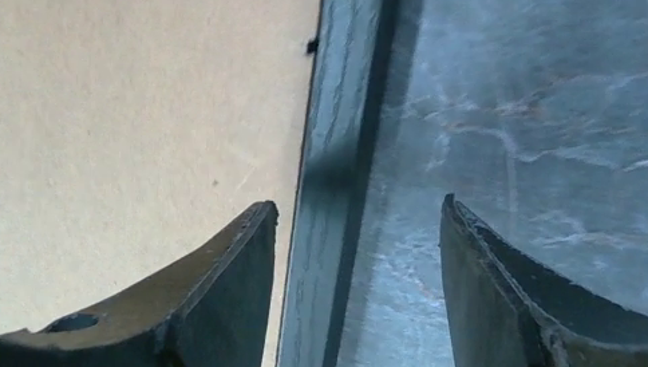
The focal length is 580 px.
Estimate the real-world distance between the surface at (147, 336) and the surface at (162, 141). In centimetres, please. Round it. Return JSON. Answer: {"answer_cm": 13}
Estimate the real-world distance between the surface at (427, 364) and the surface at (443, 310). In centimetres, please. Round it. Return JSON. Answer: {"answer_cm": 2}
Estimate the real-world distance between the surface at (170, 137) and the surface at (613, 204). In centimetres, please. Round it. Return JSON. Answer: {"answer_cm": 13}
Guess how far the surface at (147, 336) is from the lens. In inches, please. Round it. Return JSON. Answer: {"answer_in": 3}
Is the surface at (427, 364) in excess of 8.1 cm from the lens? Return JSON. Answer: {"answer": true}
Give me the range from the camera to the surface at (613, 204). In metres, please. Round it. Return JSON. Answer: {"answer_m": 0.14}
